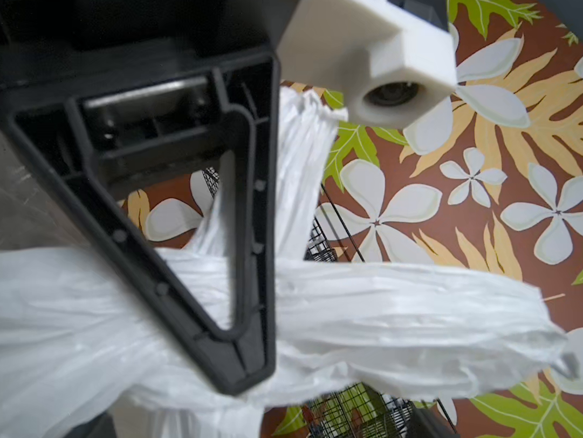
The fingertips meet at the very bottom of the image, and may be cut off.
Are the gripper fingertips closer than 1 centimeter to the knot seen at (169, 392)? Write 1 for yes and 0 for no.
0
